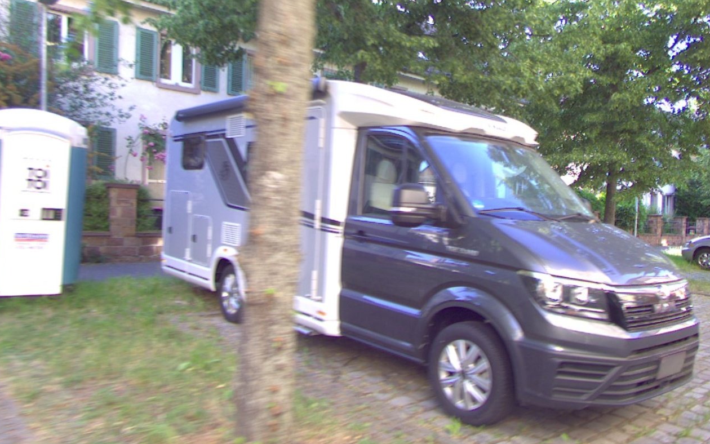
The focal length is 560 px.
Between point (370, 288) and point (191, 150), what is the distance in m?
4.22

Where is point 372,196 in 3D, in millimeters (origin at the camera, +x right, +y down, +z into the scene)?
(155, -209, 4899)

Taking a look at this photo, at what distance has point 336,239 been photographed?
5.11 meters

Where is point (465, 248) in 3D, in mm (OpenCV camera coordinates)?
(784, 179, 3954)

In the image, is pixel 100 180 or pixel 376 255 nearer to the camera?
pixel 376 255

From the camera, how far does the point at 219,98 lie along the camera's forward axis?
264 inches

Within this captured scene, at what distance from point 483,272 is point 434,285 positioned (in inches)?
19.0

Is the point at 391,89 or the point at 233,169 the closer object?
the point at 391,89

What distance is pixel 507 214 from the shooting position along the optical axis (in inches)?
161

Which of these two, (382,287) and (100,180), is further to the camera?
(100,180)

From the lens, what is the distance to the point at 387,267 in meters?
4.62

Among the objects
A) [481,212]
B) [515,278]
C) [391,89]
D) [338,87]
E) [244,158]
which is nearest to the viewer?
[515,278]

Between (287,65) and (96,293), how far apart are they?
18.1 ft

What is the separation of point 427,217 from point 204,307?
413 cm

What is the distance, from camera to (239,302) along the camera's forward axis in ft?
21.9

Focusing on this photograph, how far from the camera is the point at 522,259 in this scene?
3.67 m

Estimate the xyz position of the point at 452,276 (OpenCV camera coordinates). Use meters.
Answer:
(0.72, 0.39, 4.11)

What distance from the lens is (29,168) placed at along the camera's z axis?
6.70 metres

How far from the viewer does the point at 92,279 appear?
8.35 meters

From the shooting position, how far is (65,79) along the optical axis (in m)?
12.6

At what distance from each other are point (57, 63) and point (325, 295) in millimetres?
2986

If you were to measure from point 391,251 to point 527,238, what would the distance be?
122 centimetres

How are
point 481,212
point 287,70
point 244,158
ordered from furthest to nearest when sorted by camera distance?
point 244,158 > point 481,212 > point 287,70
